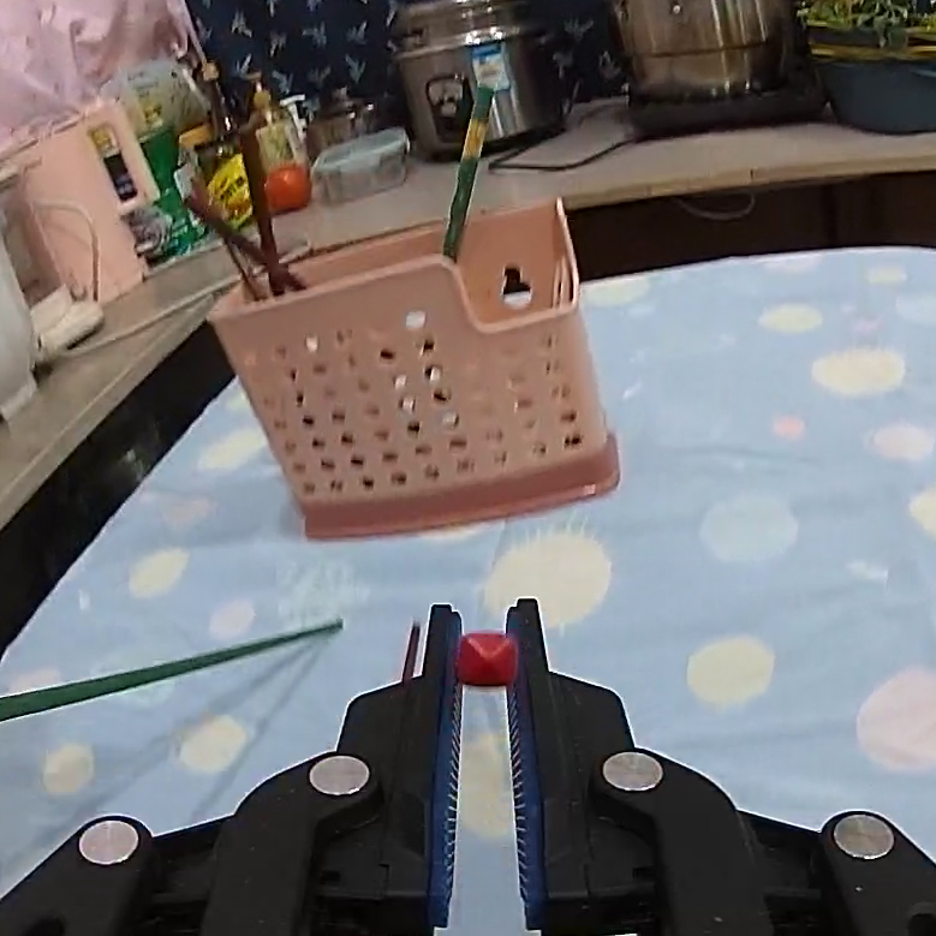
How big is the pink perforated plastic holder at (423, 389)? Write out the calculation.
Physical span ≈ 16.0 cm
Opposite edges: (381, 239), (445, 527)
Span in the image = √((445 - 381)² + (527 - 239)²) = 295 px
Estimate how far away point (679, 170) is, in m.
0.796
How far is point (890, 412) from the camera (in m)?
0.374
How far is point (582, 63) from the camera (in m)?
1.252
